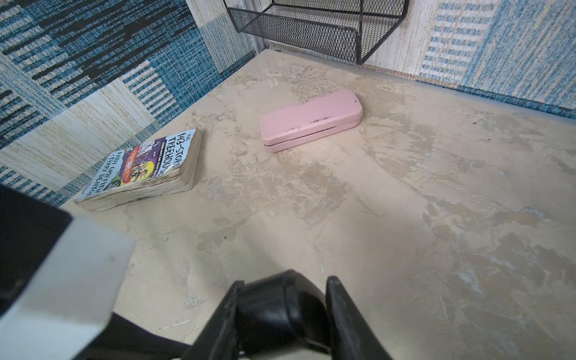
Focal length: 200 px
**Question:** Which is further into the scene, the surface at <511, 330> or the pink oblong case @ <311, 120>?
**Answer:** the pink oblong case @ <311, 120>

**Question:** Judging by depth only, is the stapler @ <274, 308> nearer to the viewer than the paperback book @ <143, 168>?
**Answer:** yes

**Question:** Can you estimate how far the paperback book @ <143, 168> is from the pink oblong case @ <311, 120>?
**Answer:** 30.1 cm

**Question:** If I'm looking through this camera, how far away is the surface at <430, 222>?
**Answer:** 22.8 cm

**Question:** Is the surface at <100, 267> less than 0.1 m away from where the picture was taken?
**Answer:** yes

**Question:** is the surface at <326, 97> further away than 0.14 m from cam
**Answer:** yes

